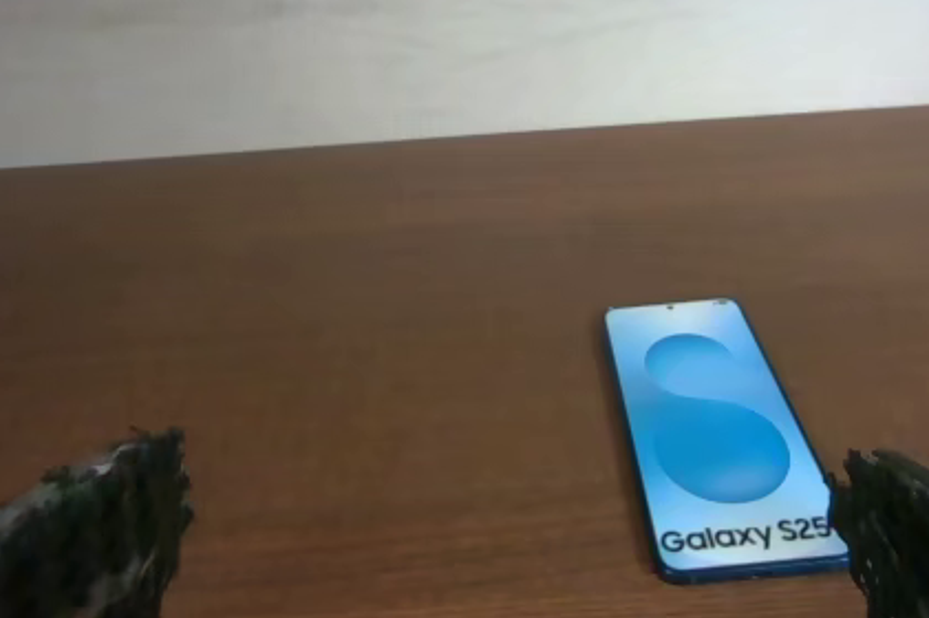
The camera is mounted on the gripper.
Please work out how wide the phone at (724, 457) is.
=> Around 7.4 cm.
